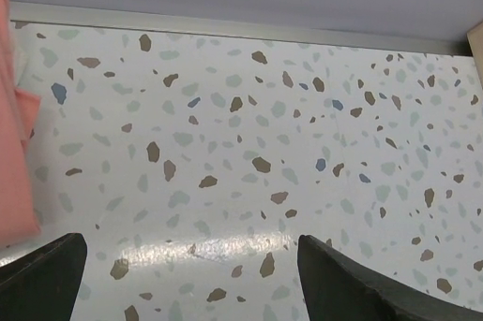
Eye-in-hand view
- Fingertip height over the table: 191 millimeters.
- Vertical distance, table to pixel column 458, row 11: 39 millimeters.
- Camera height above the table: 337 millimeters.
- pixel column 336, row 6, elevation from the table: 25 millimeters.
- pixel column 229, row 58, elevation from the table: 0 millimeters.
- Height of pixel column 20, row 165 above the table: 56 millimeters.
